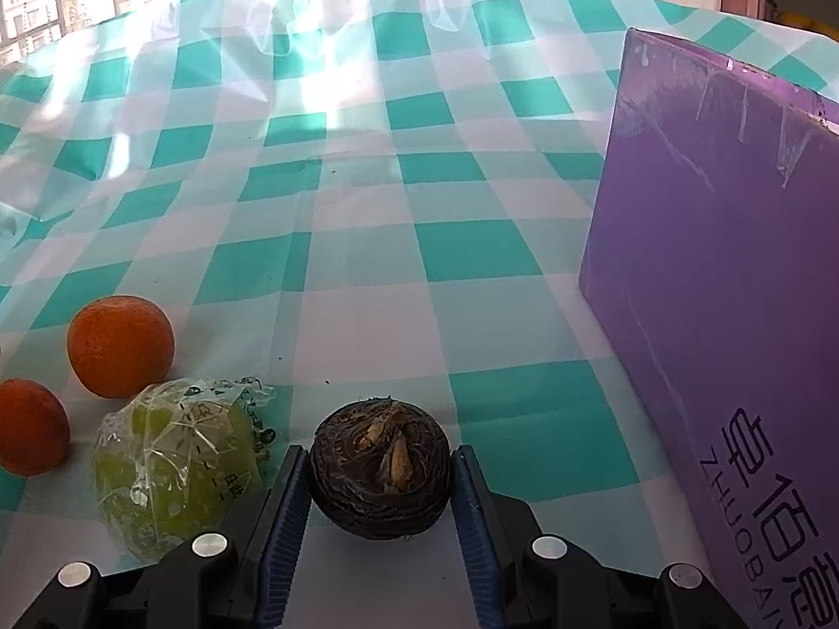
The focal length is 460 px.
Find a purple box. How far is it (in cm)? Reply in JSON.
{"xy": [723, 214], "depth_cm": 8.6}
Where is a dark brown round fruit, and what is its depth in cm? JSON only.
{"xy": [380, 452], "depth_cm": 10.8}
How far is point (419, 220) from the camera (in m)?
0.253
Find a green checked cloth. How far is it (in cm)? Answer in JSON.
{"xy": [347, 174], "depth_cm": 30.7}
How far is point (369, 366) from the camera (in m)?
0.174
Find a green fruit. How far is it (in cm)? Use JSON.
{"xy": [173, 456], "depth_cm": 10.8}
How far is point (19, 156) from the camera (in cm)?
31.2
